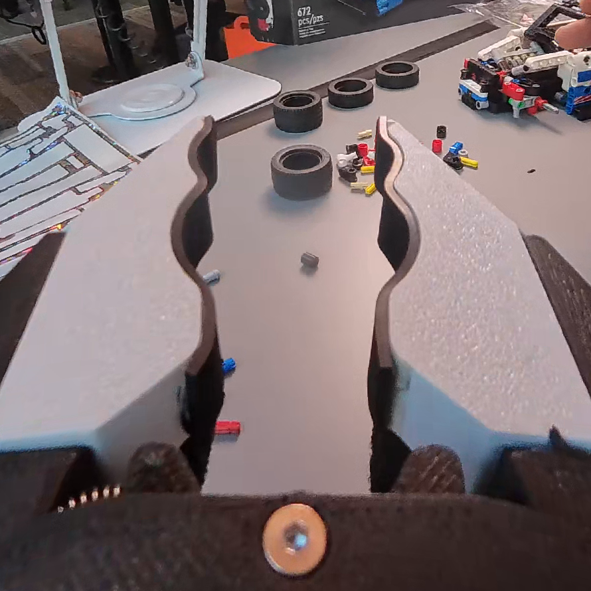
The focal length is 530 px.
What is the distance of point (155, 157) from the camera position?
11.1 cm

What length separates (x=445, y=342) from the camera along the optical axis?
0.254ft

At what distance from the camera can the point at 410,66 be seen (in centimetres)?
49.2

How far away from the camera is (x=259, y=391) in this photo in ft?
0.851

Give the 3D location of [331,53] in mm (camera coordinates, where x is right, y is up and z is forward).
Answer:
(43, 284, 577)

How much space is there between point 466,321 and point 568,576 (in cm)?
3.3

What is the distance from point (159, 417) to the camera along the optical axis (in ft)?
0.238

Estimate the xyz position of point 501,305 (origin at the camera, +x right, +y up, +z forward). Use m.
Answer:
(0.031, 0.000, 0.082)

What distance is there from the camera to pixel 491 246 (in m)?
0.091

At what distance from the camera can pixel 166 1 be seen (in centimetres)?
184.1

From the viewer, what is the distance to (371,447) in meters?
0.235

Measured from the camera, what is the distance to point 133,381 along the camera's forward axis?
0.239 feet

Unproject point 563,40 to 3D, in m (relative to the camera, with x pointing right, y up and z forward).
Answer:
(0.157, 0.148, 0.284)
